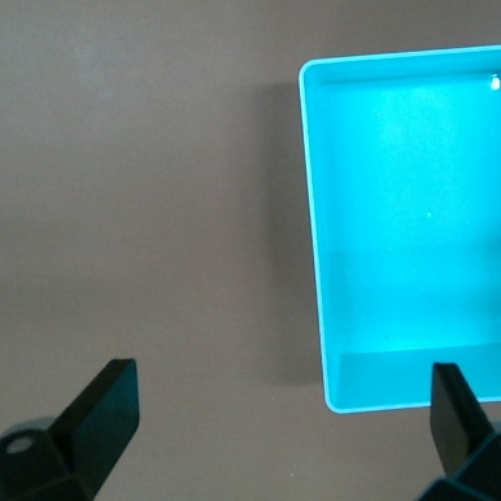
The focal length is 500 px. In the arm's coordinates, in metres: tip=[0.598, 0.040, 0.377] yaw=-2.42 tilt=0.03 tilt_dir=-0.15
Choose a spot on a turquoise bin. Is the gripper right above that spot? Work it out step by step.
Turquoise bin: at (444, 156)
Where the gripper would land: (312, 233)
Error right in the picture ≈ 0.135 m
Error up in the picture ≈ 0.061 m
Picture right, in the arm's axes = (cos(yaw), sin(yaw)) = (cos(-2.42), sin(-2.42)) = (-0.751, -0.661)
Picture up, in the arm's axes = (-sin(yaw), cos(yaw)) = (0.661, -0.751)
Move = error right × picture right + error up × picture up = 0.135 × (-0.751, -0.661) + 0.061 × (0.661, -0.751) = (-0.061, -0.135) m
Goal = tip + move = (0.598, 0.040) + (-0.061, -0.135) = (0.537, -0.095) m
Distance to move = √((-0.061)² + (-0.135)²) = 0.148 m
Lined up (within 0.02 m)? 0.148 ≥ 0.02, so no
